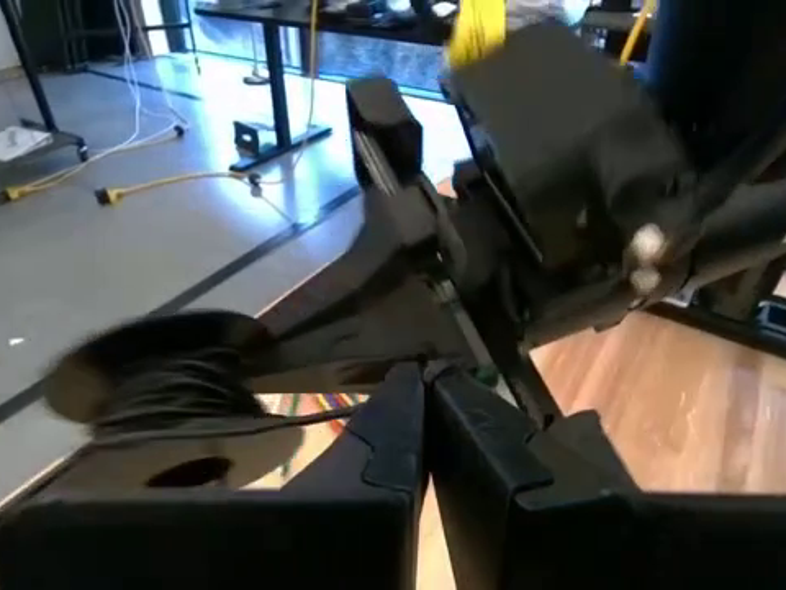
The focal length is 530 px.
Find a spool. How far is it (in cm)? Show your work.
Location: (146, 384)
Edge pixels: (50, 404), (256, 398)
Size in pixels = √((256 - 50)² + (404 - 398)²) = 206 px
Actual size ≈ 5.5 cm
Depth = focal length × actual size / size in pixels = 530 × 5.5 / 206 = 14.2 cm
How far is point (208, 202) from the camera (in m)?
2.568
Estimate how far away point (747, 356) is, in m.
0.498
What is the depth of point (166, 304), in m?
1.918
